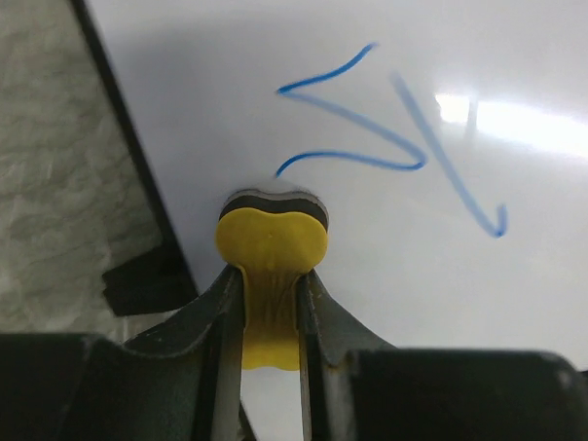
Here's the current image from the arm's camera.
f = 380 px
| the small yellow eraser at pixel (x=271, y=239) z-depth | 12.2 cm |
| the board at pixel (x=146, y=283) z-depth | 14.7 cm |
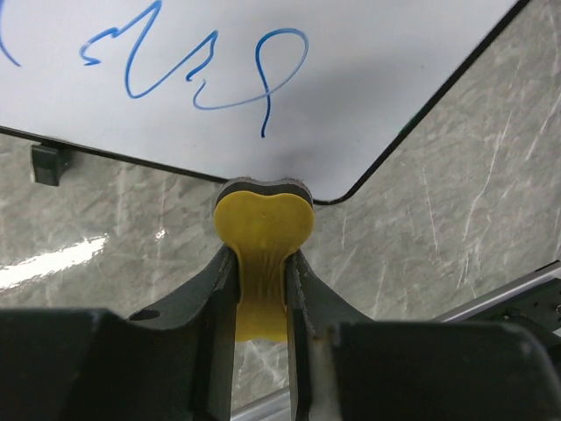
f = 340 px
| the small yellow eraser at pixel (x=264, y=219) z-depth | 12.2 cm |
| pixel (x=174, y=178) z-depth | 25.0 cm |
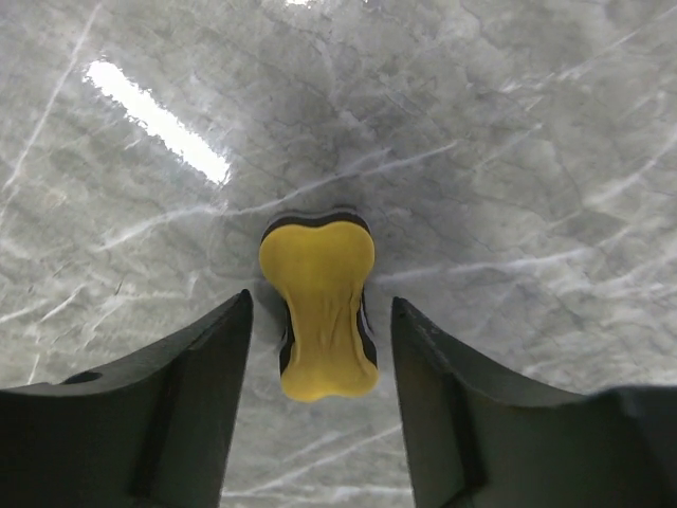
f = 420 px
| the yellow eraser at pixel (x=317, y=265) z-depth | 13.6 cm |
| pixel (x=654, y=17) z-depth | 12.4 cm |
